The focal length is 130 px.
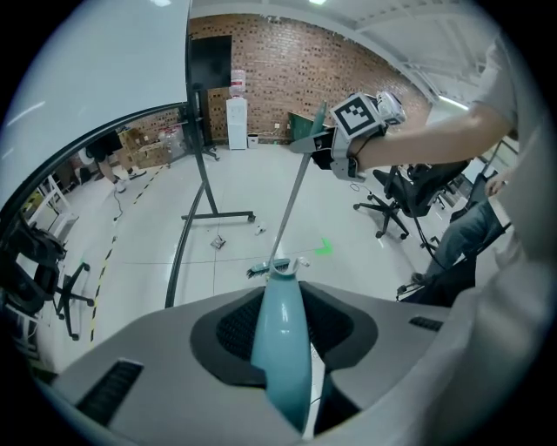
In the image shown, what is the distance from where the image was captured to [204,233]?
91.6 cm

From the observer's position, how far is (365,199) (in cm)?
148.5

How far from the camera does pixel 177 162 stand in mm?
1663

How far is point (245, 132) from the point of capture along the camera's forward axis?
190.4cm

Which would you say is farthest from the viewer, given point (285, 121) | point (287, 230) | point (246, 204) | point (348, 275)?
point (285, 121)

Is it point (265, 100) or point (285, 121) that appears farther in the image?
point (285, 121)

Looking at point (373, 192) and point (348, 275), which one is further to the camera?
point (373, 192)

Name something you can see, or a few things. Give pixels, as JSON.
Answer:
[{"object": "dustpan handle", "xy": [279, 339]}]

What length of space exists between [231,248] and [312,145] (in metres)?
0.817

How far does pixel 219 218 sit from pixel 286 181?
34.18 inches

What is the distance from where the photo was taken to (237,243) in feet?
2.935

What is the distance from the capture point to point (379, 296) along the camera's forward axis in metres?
0.706

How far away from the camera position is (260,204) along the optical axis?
3.909 ft

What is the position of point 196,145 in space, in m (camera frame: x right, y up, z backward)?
(-0.425, 0.380, -0.548)

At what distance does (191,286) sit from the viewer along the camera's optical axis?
65.0 centimetres

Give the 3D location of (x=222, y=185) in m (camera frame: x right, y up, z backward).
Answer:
(-0.621, 0.365, -1.331)

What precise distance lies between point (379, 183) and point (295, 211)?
182.3cm

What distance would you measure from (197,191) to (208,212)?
15.26 inches
